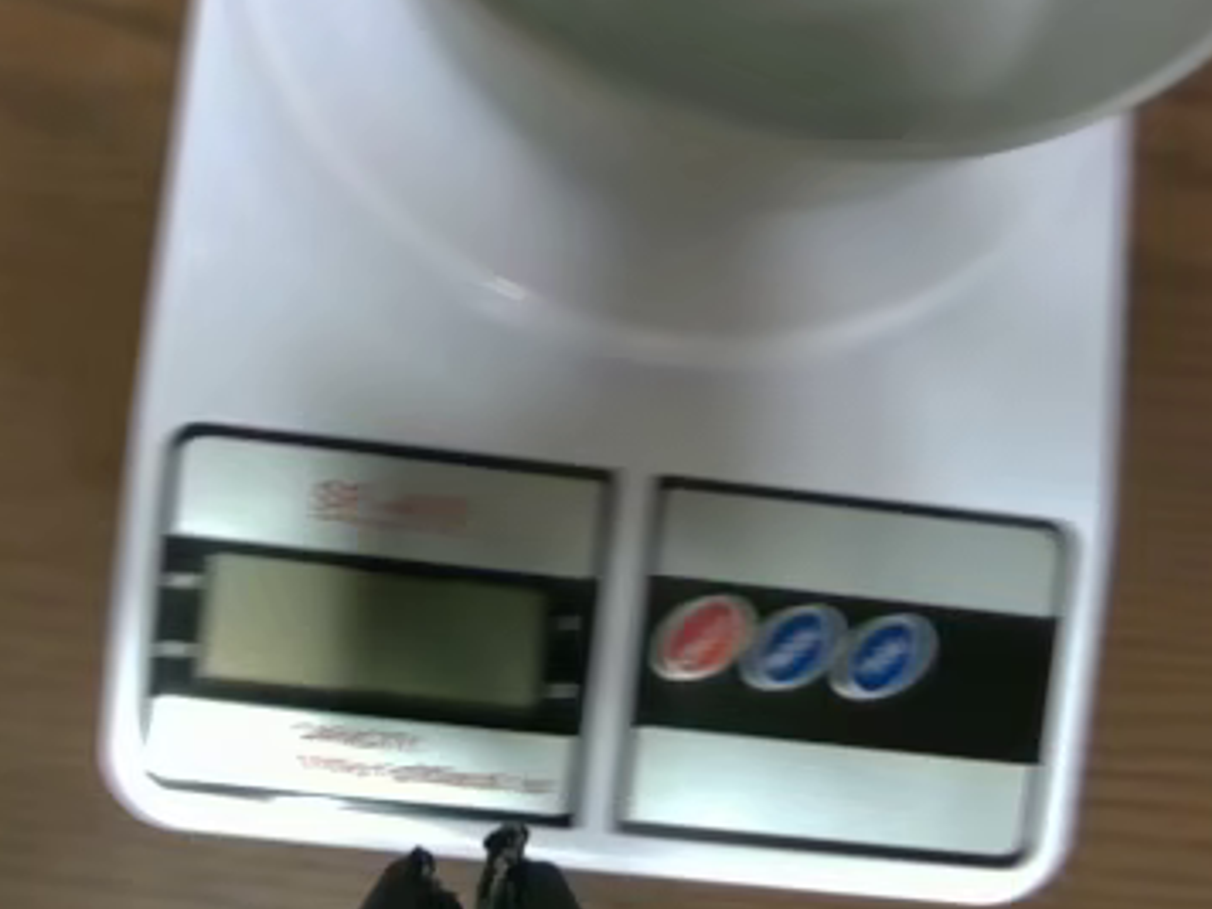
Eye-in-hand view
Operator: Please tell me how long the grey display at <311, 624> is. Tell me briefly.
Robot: My estimate is 52 millimetres.
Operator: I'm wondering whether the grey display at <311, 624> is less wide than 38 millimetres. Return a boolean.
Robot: True
